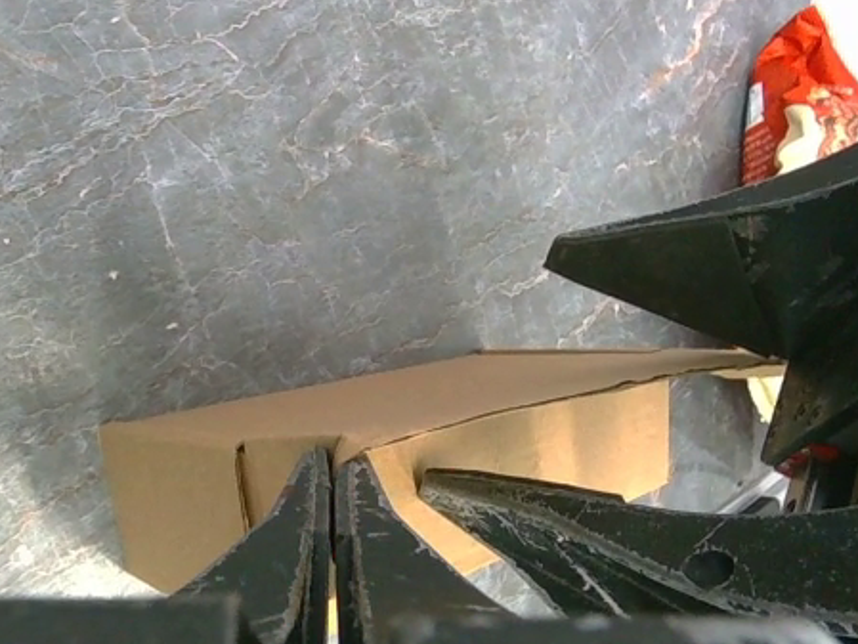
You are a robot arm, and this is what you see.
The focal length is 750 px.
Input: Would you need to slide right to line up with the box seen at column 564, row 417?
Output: yes
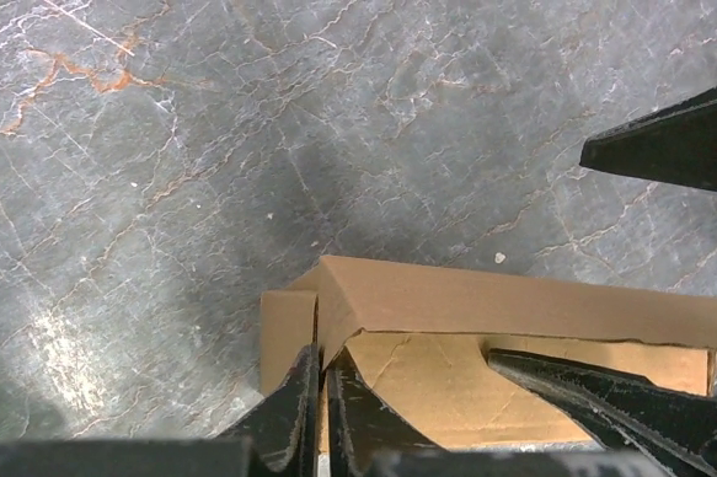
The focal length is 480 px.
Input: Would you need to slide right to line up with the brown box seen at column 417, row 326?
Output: yes
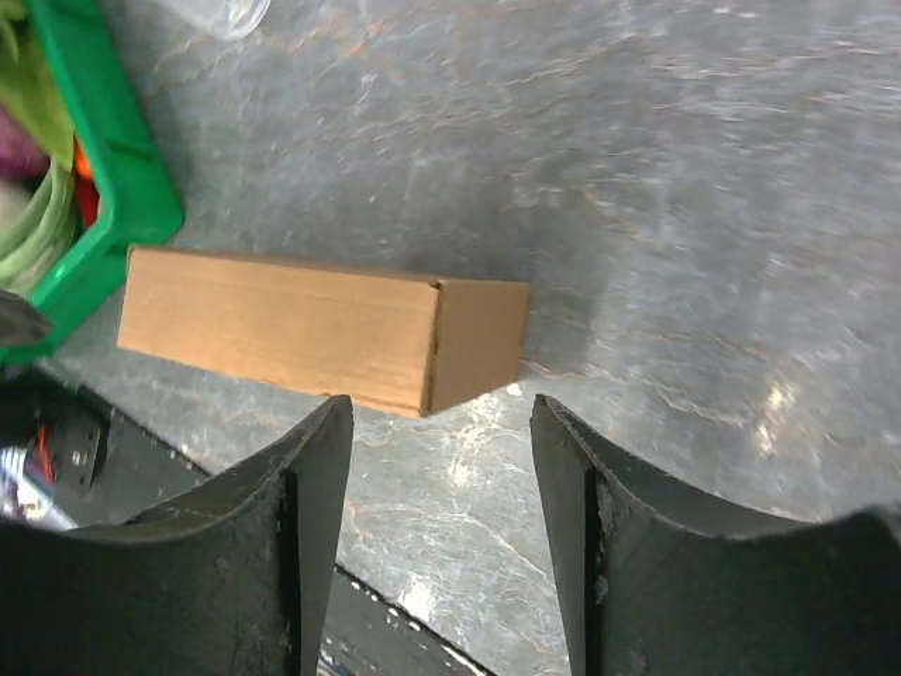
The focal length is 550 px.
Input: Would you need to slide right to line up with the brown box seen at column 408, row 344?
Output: no
